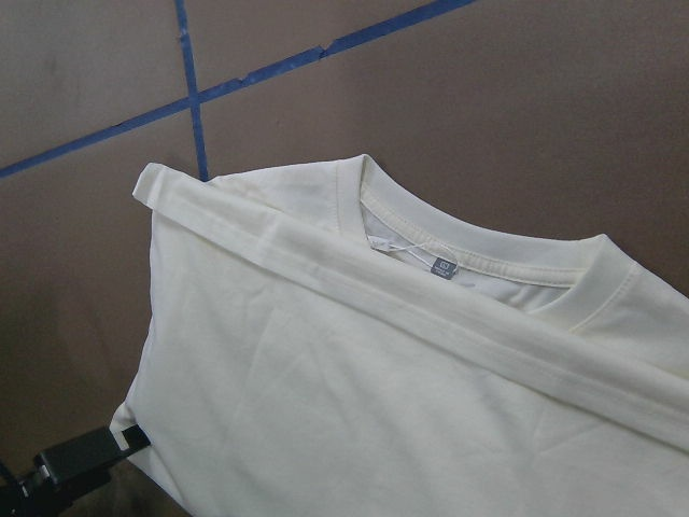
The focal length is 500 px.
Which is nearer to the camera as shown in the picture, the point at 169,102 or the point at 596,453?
the point at 596,453

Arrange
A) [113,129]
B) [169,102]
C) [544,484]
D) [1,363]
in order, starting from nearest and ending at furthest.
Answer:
[544,484] < [169,102] < [113,129] < [1,363]

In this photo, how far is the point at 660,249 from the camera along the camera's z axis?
0.921ft

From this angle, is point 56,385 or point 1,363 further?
point 1,363

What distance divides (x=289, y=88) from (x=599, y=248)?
246 mm

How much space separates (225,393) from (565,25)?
1.177 ft

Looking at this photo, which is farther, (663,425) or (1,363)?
(1,363)

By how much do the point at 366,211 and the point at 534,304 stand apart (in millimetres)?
128

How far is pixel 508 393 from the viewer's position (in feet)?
1.037

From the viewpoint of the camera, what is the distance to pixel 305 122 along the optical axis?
0.377 metres

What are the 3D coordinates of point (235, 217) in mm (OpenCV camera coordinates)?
(-88, -32, 397)

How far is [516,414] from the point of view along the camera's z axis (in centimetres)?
31.5

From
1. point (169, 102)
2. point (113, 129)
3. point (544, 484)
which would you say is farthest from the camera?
point (113, 129)

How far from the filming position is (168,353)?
0.432m

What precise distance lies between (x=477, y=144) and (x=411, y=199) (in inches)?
2.18

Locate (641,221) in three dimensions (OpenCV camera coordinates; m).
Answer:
(0.169, -0.020, 0.285)

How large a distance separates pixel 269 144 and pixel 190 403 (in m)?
0.226

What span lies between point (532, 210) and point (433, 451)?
0.567 ft

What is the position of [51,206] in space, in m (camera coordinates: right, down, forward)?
(-0.301, -0.052, 0.507)

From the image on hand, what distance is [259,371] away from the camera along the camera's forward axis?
396 mm

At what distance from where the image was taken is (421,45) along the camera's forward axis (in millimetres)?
337

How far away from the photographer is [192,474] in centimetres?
42.2

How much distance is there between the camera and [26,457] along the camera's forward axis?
0.533m
